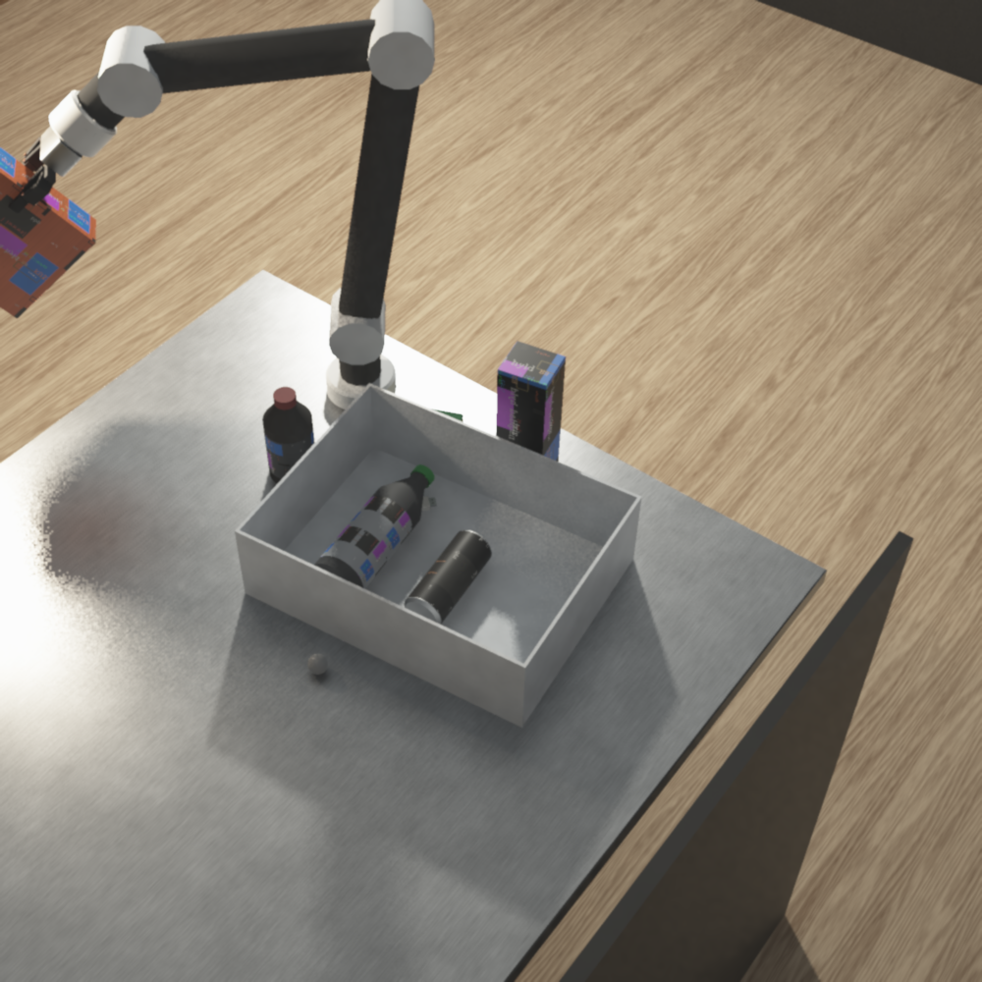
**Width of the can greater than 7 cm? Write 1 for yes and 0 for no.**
0

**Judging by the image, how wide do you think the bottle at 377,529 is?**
7 cm

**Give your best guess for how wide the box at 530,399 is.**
9 cm

